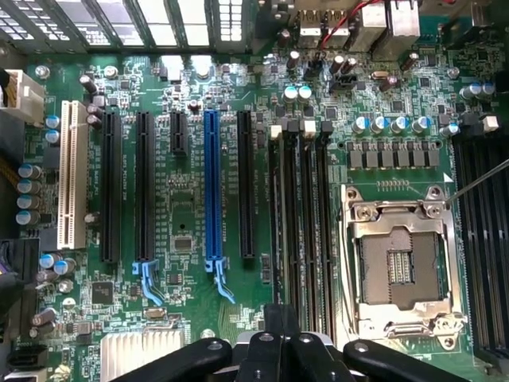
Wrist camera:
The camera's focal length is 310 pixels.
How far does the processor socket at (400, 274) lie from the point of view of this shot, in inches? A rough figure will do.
8 inches

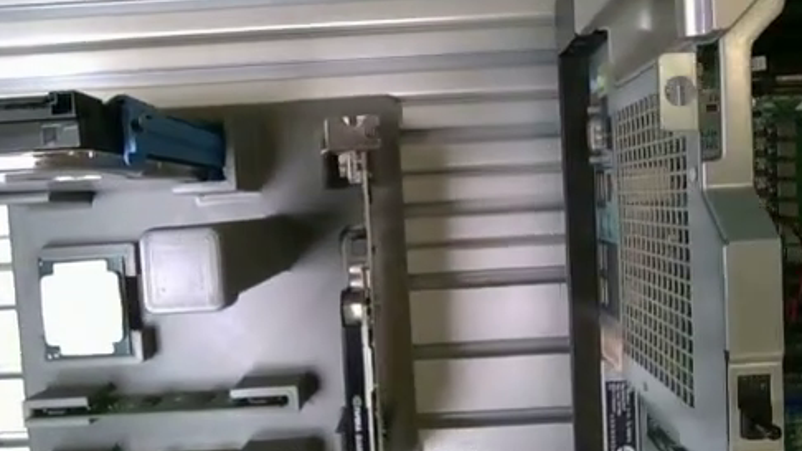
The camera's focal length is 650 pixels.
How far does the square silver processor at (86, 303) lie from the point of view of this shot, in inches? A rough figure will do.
14 inches

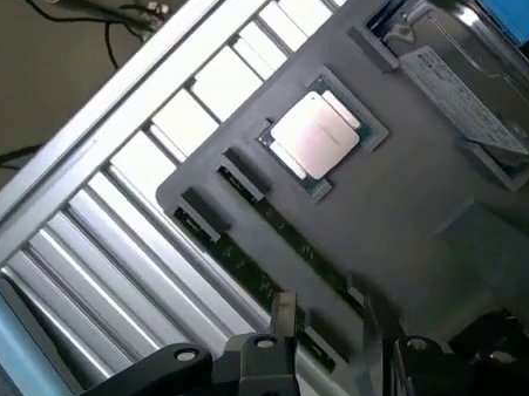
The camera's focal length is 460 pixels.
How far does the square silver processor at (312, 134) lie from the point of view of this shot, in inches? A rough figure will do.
11 inches

